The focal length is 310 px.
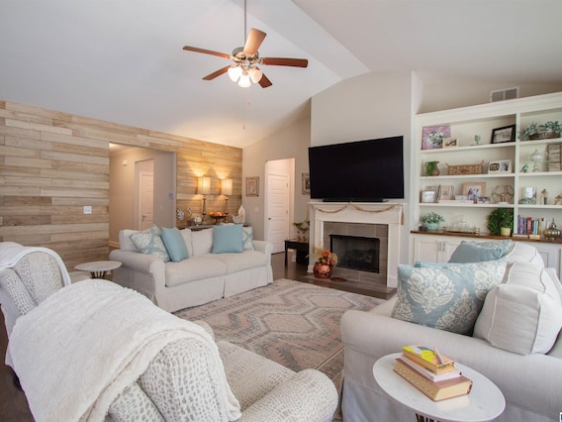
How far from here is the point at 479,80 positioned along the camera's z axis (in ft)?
14.4

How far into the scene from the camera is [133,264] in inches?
139

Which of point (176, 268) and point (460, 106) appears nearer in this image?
point (176, 268)

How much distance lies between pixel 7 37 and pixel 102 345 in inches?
151

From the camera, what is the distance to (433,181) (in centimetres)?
484

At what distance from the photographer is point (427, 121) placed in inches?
184

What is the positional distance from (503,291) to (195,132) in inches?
229

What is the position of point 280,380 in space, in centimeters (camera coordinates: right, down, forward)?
(0, 73, 133)

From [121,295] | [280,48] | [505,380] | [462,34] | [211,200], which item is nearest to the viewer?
[121,295]

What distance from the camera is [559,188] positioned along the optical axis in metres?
4.04

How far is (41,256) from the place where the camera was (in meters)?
1.53

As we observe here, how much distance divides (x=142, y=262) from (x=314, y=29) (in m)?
3.28

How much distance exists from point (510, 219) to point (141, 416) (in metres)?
4.77

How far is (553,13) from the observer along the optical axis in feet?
8.99

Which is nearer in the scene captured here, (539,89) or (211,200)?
(539,89)

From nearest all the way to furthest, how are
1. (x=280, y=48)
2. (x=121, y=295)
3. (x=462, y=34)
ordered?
(x=121, y=295) < (x=462, y=34) < (x=280, y=48)

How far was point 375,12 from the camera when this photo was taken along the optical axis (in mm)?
3060

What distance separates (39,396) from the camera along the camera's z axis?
750 millimetres

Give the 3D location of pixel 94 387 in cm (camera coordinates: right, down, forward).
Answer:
(-41, 38, 66)

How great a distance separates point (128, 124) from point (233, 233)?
2.78m

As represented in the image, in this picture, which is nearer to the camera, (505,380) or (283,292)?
(505,380)

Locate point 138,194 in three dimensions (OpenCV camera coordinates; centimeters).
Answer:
(-345, -39, 732)

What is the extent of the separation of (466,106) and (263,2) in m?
3.27
